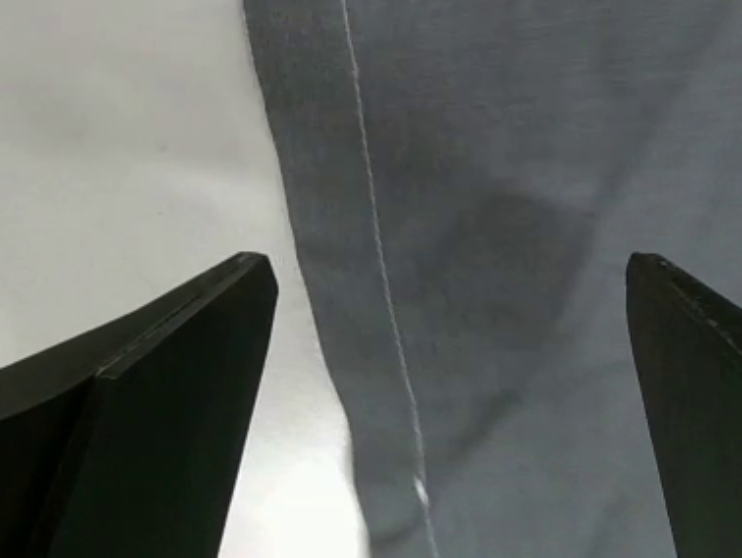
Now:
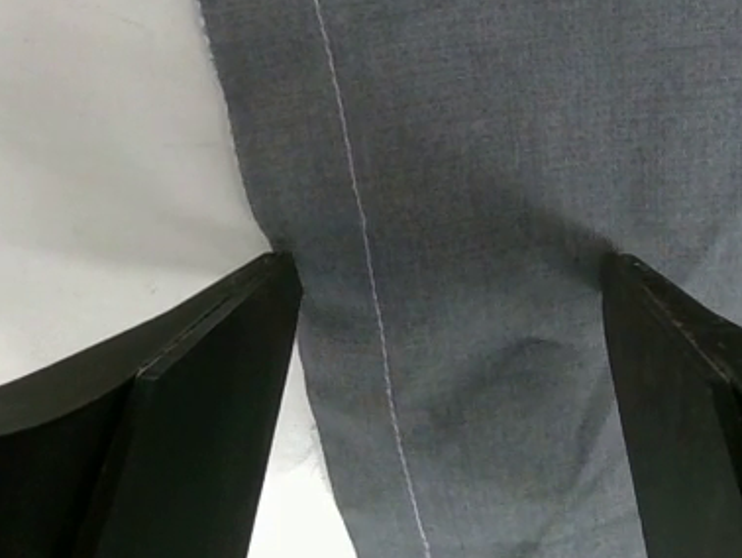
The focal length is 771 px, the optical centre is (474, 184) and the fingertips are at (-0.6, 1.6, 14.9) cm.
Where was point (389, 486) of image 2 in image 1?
[377, 341]
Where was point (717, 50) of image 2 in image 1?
out of view
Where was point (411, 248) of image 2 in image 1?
[399, 106]
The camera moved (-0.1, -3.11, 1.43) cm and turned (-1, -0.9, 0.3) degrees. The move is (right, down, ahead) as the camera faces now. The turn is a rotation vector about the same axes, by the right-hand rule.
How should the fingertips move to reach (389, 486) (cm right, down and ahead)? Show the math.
Match in image 1: (377, 341)
Lens distortion: small
Corrected for the turn = (377, 341) rotated by (1, 0.9, -0.3) degrees = (390, 327)
Parallax in y = 327 - 486 = -159 px
Pixels from centre = 327 - 184 = 143 px
Depth = (focal length · move down - pixels from centre · move ahead) / parallax = (771 · (-3.11) - 143 · 1.43) / (-159) = (-2397.81 - 204.49) / (-159) = -2602.3 / (-159) = 16.4 cm
Right of the camera = (x - centre x) · depth / focal length = (389 - 474) · 16.4 / 771 = -1.8 cm
Down from the camera = (y - centre y) · depth / focal length = (486 - 184) · 16.4 / 771 = 6.4 cm
From the fingertips = (right, down, depth) - fingertips = (-1.8, 6.4, 16.4) - (-0.6, 1.6, 14.9) = (-1.2, 4.8, 1.5) cm
Between the fingers? no
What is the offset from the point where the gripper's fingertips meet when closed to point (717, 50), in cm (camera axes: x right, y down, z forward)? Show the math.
Match in image 1: out of view, so can't triangulate
Depth by eye ≈ 13.7 cm
Right of the camera = (x - centre x) · depth / focal length = (717 - 474) · 13.7 / 771 = 4.3 cm
Down from the camera = (y - centre y) · depth / focal length = (50 - 184) · 13.7 / 771 = -2.4 cm
From the fingertips = (right, down, depth) - fingertips = (4.3, -2.4, 13.7) - (-0.6, 1.6, 14.9) = (4.9, -4.0, -1.2) cm
Between the fingers? no
